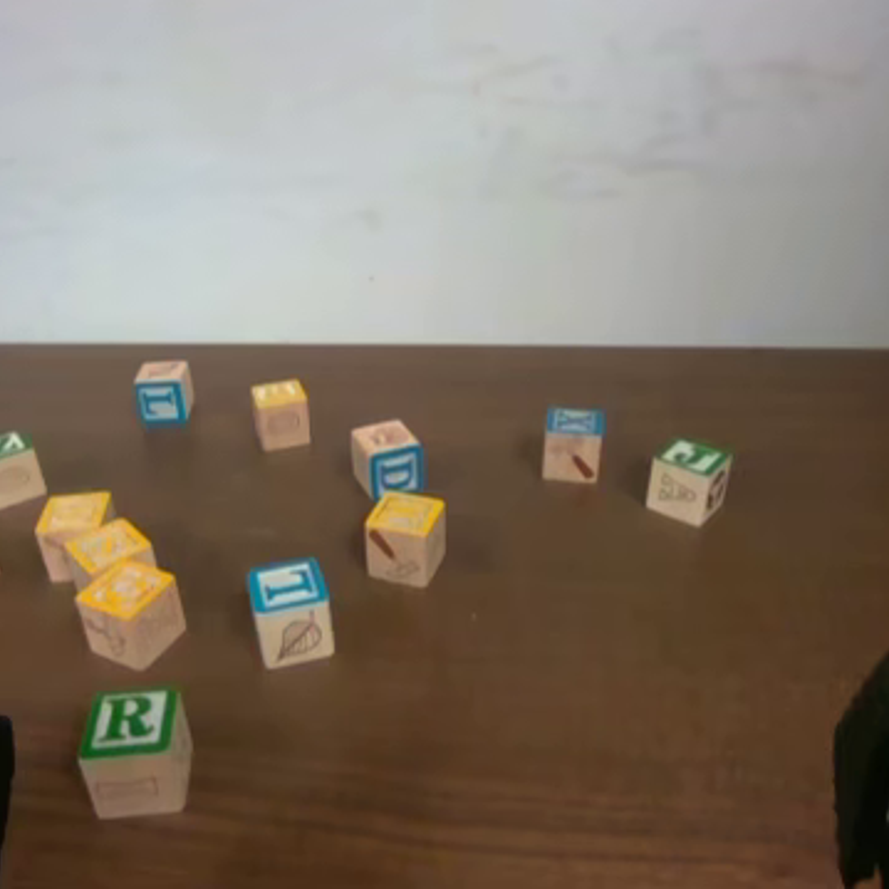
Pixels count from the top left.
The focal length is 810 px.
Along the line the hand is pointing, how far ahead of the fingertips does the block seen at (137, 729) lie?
Roughly 13.7 centimetres
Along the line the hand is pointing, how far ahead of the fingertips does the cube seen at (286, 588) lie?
Roughly 20.7 centimetres
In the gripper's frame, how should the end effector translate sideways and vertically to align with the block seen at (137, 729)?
Left: 8.5 centimetres, down: 13.3 centimetres
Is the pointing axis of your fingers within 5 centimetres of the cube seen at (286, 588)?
No
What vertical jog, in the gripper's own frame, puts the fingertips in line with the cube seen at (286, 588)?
Down: 12.4 centimetres
